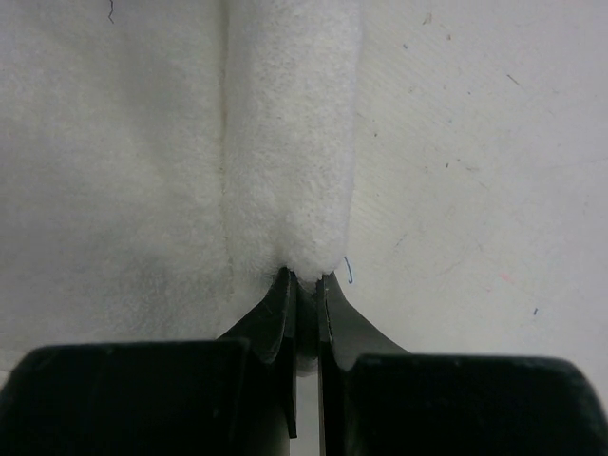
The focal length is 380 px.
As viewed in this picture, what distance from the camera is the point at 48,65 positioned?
0.138m

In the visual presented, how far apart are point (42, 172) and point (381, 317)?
6.62 inches

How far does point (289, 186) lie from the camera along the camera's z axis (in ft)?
0.481

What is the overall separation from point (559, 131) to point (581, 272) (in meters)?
0.094

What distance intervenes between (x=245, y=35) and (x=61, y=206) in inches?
3.89

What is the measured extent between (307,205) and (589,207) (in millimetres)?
207

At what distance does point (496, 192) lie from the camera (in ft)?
0.715

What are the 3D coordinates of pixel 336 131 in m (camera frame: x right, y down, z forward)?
(0.010, -0.040, 0.146)

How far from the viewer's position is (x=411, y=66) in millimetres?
194

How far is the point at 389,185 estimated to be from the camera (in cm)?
19.7

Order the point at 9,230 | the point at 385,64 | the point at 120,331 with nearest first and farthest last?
the point at 9,230 < the point at 120,331 < the point at 385,64

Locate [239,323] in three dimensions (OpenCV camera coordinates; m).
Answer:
(-0.017, 0.022, 0.091)

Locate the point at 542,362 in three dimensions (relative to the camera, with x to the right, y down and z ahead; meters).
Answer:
(0.021, 0.012, 0.033)

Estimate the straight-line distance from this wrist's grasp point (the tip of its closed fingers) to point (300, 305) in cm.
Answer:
1.8

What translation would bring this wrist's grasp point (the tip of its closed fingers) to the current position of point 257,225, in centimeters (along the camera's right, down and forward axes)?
(-2.0, -2.1, 0.3)

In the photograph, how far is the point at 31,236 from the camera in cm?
14.3

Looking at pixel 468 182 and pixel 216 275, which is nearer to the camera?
pixel 216 275

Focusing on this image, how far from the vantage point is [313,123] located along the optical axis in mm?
145

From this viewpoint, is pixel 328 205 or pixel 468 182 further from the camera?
pixel 468 182

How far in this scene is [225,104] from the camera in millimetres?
163

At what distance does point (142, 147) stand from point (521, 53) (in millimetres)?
212

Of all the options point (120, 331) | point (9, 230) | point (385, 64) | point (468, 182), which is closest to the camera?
point (9, 230)

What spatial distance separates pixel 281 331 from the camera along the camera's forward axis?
8.5 centimetres

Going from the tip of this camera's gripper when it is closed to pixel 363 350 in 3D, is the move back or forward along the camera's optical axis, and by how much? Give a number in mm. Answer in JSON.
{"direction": "back", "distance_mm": 75}

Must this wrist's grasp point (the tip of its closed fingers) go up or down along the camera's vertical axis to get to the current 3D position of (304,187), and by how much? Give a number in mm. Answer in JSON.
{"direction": "up", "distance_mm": 36}

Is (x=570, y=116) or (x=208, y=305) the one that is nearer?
(x=208, y=305)

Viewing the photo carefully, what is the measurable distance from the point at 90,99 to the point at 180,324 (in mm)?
101
